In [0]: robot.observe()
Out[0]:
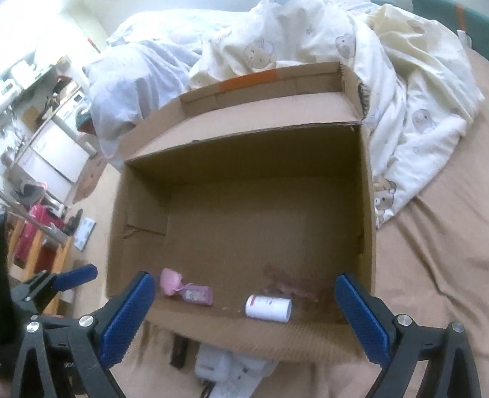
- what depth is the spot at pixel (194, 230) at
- 30.5cm
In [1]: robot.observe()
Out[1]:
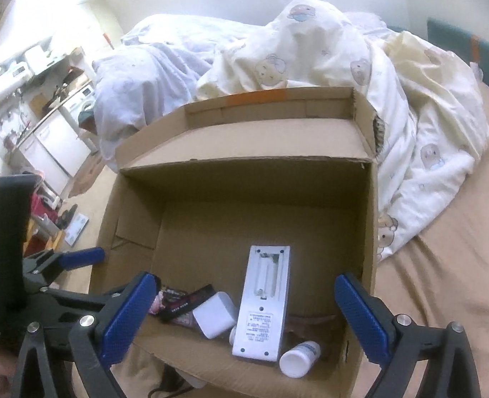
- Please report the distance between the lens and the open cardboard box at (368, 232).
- 13.8cm
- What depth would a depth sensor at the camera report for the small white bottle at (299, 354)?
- 14.2cm
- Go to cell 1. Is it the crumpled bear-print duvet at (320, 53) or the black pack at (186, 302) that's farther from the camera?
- The crumpled bear-print duvet
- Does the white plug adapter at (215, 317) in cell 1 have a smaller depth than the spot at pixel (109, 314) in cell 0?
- No
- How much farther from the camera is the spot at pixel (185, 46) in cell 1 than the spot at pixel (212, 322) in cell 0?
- 43.6cm
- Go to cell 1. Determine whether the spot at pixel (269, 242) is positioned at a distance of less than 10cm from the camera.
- No
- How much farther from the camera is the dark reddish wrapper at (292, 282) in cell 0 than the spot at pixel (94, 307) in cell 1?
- 13.1cm
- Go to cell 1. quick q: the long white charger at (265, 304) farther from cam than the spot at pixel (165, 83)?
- No
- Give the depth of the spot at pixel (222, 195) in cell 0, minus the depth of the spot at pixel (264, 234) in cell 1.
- 4.7cm
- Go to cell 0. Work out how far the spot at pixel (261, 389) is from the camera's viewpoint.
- 17.3cm
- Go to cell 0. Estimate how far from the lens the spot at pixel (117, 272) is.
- 23.3cm
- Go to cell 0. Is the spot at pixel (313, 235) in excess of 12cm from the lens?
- Yes
